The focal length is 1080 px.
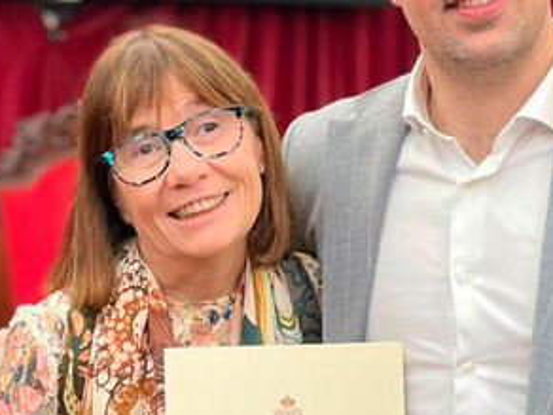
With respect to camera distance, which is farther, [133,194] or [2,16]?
[2,16]

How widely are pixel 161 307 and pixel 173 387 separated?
170mm

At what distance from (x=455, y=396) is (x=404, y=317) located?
0.38 feet

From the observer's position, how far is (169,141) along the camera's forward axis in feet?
4.24

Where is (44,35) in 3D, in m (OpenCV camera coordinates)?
(-0.78, -0.58, 3.68)

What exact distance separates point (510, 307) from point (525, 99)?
0.27 metres

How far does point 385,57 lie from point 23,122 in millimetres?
1663

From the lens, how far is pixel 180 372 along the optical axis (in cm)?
117

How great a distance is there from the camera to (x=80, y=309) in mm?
1329

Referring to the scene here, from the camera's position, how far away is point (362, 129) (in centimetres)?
147

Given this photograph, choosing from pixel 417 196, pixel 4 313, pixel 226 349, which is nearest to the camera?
pixel 226 349

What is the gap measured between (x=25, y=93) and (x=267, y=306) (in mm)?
2489

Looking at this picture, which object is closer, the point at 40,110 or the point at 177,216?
the point at 177,216

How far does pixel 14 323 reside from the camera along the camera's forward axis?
1.33 metres

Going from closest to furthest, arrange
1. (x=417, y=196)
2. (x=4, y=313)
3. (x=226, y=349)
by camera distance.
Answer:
(x=226, y=349)
(x=417, y=196)
(x=4, y=313)

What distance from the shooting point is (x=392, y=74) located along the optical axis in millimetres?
4455

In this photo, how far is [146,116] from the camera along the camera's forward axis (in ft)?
4.26

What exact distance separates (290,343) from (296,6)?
2.95 m

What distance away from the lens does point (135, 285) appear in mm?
1336

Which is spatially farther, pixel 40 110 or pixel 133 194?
pixel 40 110

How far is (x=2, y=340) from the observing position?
1348 millimetres

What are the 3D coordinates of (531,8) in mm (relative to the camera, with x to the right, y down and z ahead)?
(308, -241, 1289)

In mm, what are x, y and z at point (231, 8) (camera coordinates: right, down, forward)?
(-164, -737, 4015)
